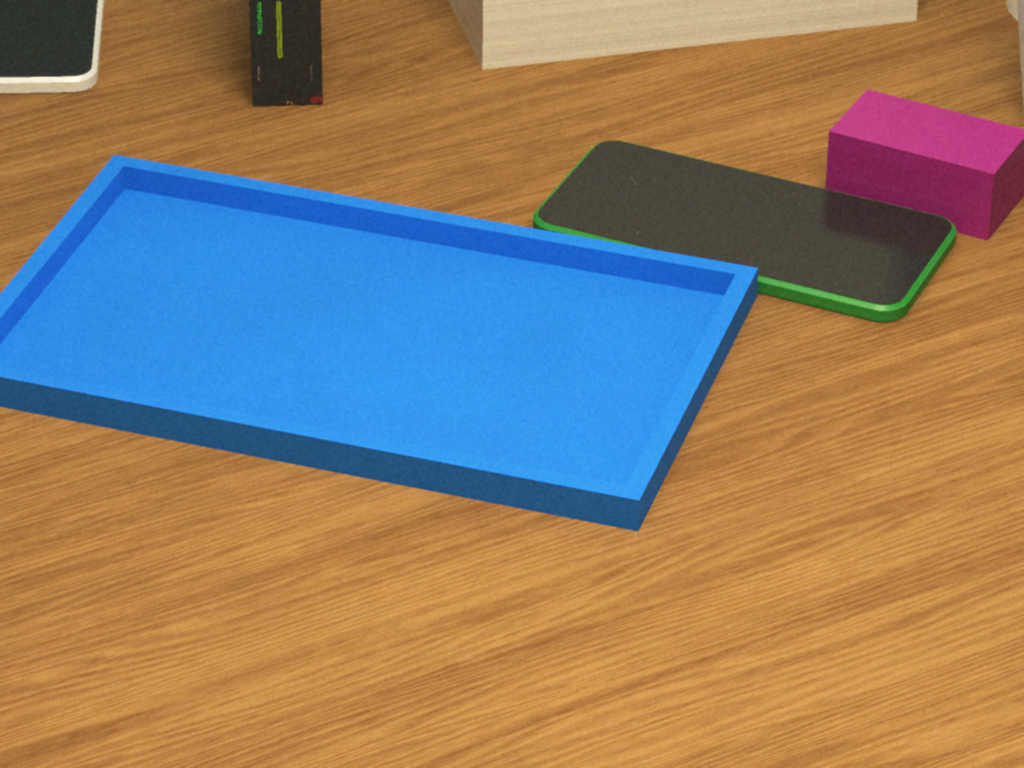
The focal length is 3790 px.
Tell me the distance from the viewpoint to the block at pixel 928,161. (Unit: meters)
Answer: 1.54 metres
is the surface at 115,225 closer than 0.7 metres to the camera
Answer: no
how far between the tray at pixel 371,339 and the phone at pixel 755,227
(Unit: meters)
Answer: 0.17 metres
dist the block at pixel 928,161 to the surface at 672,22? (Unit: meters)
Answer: 0.18 metres
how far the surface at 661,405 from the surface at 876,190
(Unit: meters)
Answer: 0.18 metres
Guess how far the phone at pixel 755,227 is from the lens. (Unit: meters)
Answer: 1.54 metres
